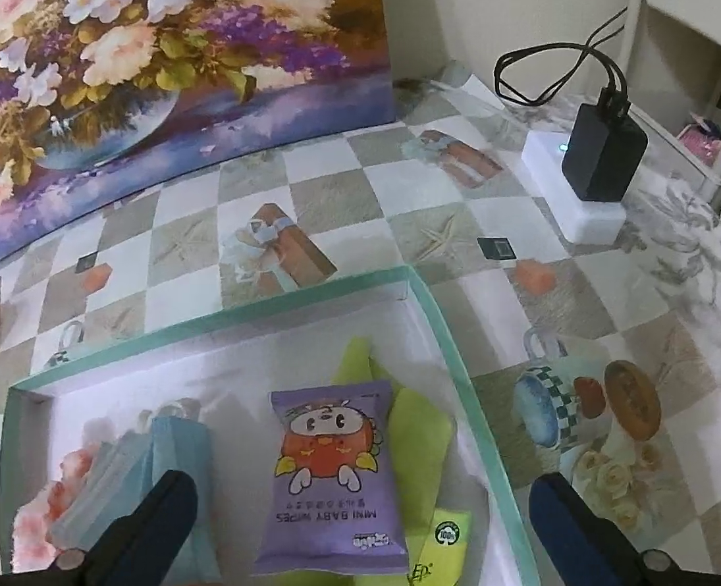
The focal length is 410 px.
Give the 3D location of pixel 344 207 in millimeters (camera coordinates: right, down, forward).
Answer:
(-12, -64, 298)

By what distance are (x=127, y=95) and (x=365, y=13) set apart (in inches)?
8.84

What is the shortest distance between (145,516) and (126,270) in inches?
10.35

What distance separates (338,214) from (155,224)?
0.161 meters

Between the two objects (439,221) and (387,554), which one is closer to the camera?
(387,554)

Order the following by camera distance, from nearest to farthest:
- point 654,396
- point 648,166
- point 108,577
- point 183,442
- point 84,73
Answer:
point 108,577 < point 183,442 < point 654,396 < point 84,73 < point 648,166

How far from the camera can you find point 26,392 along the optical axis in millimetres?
207

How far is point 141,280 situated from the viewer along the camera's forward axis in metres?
0.278

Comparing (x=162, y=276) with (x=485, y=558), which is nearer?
(x=485, y=558)

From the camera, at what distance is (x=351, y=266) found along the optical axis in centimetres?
26.3

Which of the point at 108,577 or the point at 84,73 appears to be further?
the point at 84,73

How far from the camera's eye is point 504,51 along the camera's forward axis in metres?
0.413

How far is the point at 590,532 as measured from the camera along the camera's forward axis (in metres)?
0.067

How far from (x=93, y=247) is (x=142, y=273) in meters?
0.086

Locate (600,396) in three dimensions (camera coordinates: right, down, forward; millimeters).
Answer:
(140, 55, 200)

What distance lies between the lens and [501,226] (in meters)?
0.279

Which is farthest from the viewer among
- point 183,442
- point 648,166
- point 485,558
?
point 648,166

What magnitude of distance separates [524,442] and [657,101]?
2.040ft

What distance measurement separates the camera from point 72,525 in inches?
4.56

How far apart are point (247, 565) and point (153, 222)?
0.283 meters

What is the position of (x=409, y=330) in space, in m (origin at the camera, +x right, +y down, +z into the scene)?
(0.028, 0.021, 0.228)

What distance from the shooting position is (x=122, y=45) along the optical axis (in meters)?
0.266

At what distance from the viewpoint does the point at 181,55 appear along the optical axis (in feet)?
0.954
